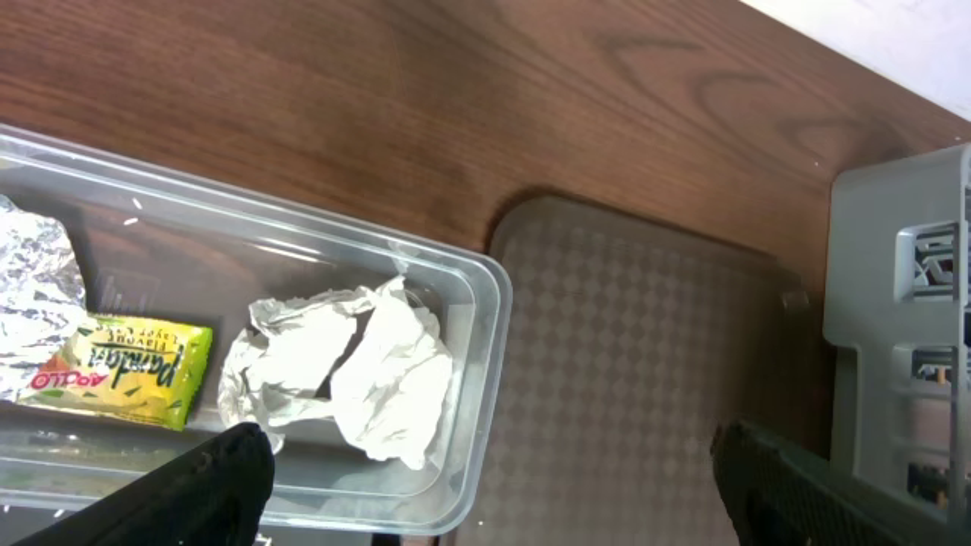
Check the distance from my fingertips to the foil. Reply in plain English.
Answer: Roughly 10.8 inches.
